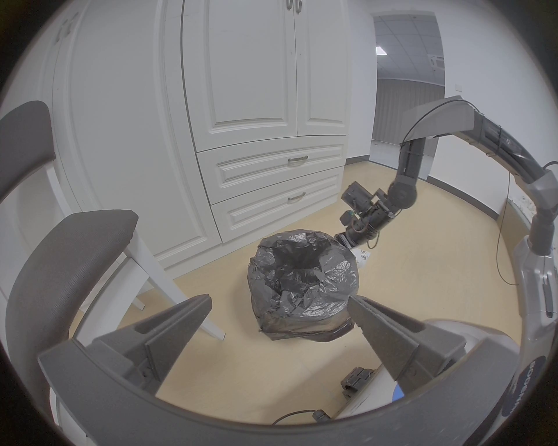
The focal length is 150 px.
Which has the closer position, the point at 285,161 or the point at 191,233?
the point at 191,233

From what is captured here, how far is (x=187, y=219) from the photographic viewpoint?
46.9cm

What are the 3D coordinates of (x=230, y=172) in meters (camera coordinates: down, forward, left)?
(-0.175, 0.484, 0.164)

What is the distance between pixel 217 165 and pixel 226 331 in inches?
20.83

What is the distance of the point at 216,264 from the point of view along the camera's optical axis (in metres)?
0.619

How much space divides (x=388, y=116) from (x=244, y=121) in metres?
6.479

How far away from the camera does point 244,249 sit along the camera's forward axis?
68.8cm

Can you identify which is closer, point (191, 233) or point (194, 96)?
point (194, 96)

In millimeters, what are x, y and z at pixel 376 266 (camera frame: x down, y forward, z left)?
(185, 559, -420)

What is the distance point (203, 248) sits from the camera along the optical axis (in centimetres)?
56.0

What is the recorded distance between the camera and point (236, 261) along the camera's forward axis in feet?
2.079

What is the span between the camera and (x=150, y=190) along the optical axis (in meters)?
0.354

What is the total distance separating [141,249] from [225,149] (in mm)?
390

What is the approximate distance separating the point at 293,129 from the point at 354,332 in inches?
29.61

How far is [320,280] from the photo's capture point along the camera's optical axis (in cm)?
27.4

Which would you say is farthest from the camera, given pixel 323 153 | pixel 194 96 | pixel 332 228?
pixel 332 228

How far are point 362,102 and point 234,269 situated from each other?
7.563 ft

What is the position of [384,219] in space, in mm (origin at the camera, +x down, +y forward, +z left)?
(-9, 293, -235)

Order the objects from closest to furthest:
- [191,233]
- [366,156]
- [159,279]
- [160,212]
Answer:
[159,279], [160,212], [191,233], [366,156]

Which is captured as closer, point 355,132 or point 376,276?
point 376,276

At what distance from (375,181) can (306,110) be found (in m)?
1.235

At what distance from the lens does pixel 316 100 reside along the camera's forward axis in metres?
0.523

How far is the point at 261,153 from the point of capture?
0.516 m
